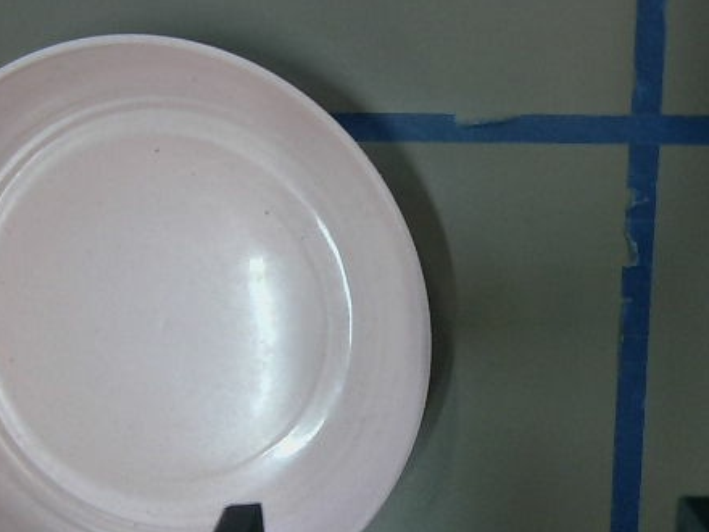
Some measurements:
the spot at 147,492 depth value	28.9 cm
the spot at 252,110 depth value	25.3 cm
the spot at 619,186 depth value	24.4 cm
the spot at 110,71 depth value	25.7 cm
the spot at 658,419 depth value	25.2 cm
